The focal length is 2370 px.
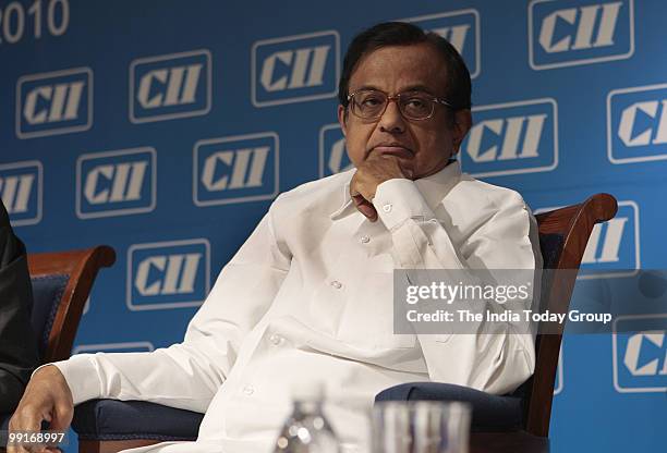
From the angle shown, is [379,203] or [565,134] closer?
[379,203]

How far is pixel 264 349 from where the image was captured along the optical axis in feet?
15.4

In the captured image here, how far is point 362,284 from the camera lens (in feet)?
15.5

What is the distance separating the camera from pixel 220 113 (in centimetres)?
887

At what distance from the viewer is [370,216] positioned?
480cm

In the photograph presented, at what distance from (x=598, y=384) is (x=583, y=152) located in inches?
29.9

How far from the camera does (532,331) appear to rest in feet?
14.6

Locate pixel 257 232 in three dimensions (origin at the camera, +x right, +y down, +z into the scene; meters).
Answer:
(-0.17, 0.01, 5.30)

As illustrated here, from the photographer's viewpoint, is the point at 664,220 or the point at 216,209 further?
the point at 216,209

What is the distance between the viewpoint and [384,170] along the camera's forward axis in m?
4.79

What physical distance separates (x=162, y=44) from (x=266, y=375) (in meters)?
4.78

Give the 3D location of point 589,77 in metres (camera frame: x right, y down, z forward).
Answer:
(0.81, -0.47, 7.56)

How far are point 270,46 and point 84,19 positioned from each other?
120cm

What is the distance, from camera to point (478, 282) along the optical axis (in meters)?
4.36

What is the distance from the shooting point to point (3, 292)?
219 inches

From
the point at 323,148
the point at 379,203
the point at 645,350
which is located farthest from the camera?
the point at 323,148

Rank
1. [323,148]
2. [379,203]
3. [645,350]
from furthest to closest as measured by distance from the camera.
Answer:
[323,148] → [645,350] → [379,203]

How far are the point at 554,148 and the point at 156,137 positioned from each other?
6.71ft

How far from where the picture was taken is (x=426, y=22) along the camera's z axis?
8164 millimetres

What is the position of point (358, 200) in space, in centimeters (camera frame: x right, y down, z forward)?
(5, -5, 485)

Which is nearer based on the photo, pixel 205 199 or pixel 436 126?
pixel 436 126

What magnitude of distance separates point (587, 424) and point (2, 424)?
2.72 metres

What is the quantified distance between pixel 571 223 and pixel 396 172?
0.37 meters
